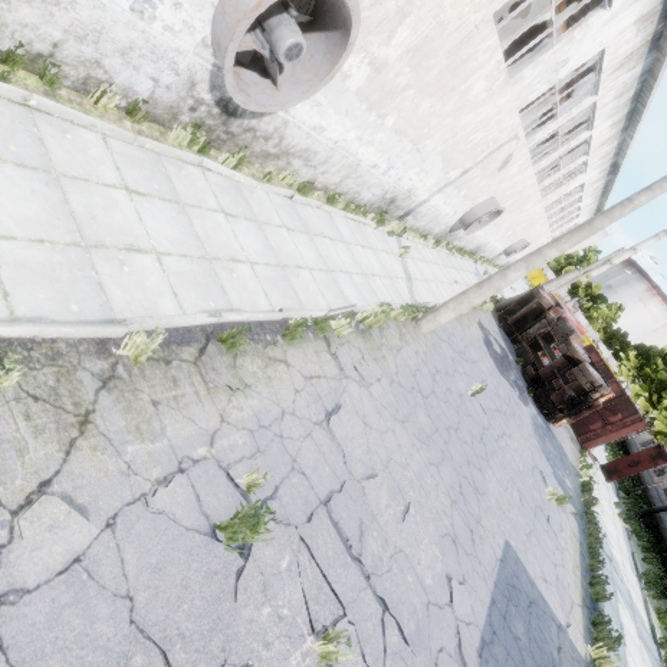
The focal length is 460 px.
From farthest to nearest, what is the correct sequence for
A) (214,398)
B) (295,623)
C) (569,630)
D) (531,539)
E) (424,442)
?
(531,539) → (569,630) → (424,442) → (214,398) → (295,623)

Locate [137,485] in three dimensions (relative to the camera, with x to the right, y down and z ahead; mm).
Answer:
(-1695, 1293, 3928)

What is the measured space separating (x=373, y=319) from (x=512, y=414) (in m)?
9.08

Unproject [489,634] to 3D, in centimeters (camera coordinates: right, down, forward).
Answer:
(233, 454, 757)

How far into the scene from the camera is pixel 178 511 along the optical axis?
412 cm

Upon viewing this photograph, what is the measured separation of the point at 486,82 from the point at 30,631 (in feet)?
43.8

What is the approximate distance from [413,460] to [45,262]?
670cm

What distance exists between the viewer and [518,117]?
14.7 metres

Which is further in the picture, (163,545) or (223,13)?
(223,13)

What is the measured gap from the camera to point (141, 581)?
3584 millimetres

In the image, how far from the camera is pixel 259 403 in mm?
5826

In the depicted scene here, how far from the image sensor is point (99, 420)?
392 cm

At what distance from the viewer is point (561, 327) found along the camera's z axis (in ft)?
76.6

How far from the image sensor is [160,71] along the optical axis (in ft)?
20.8

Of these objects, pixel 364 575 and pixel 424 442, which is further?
pixel 424 442

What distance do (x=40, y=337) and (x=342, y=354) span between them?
5.34 m

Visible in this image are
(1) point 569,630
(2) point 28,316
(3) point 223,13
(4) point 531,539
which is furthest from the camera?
(4) point 531,539

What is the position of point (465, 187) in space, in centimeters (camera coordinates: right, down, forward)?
(522, -590, 1855)

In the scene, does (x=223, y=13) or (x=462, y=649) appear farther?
(x=462, y=649)

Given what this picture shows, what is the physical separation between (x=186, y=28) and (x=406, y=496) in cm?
769

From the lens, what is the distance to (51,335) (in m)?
3.87

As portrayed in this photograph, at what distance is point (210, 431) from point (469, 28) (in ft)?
30.7

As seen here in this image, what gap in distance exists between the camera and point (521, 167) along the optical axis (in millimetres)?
19865
